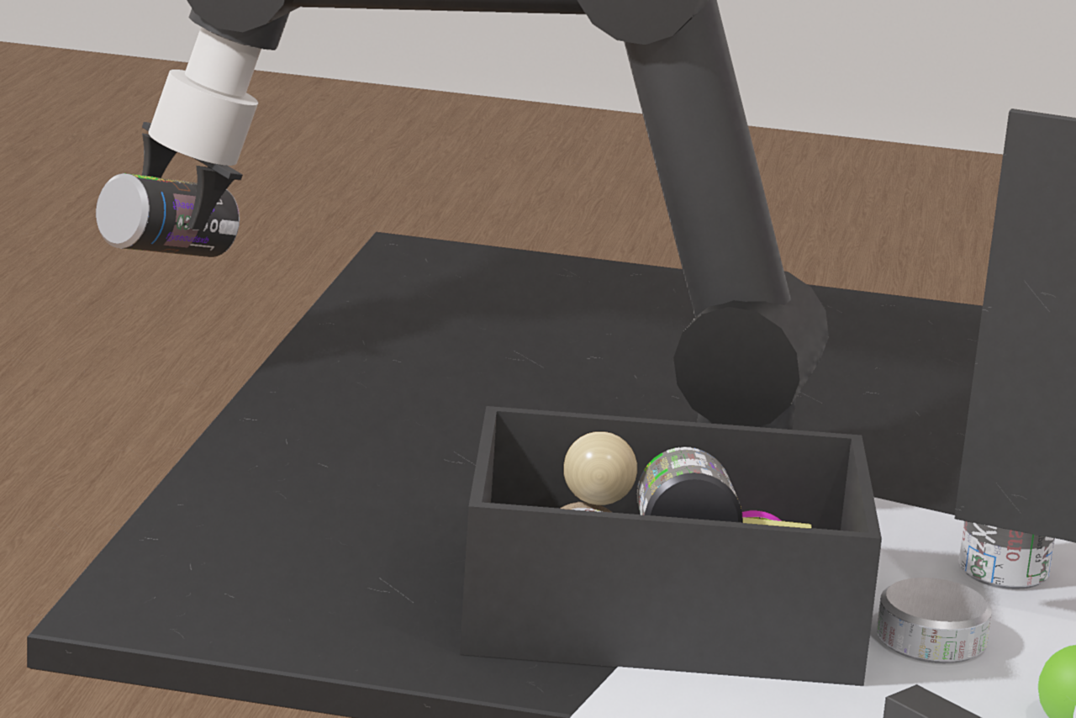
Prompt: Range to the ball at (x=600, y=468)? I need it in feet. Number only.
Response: 6.4

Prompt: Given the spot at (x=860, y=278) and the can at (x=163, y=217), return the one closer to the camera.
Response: can at (x=163, y=217)

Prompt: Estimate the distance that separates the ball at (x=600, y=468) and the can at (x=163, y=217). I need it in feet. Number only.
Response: 1.7

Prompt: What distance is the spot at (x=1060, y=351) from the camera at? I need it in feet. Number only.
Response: 6.3

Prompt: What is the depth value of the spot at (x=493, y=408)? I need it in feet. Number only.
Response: 6.7

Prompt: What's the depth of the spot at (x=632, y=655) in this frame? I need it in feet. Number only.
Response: 6.2

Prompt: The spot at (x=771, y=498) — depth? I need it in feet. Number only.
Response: 6.7

